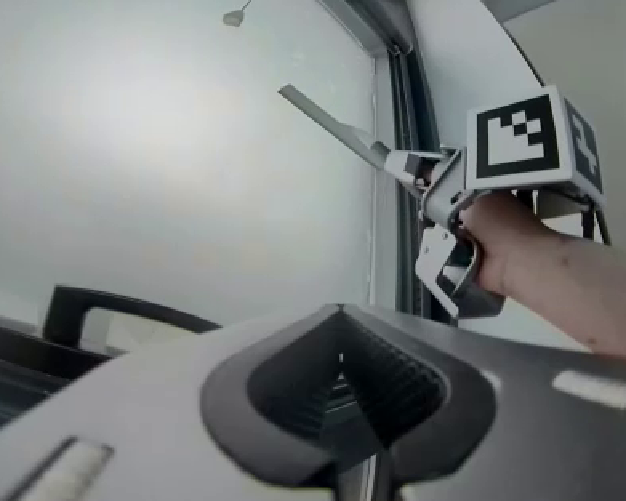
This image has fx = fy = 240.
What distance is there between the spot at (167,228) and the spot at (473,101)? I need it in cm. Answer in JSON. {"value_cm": 56.6}
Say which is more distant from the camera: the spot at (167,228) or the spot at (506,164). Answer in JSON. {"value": "spot at (167,228)"}
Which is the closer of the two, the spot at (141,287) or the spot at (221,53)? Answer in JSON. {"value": "spot at (141,287)"}
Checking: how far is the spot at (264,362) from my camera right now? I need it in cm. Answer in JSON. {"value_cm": 7.2}
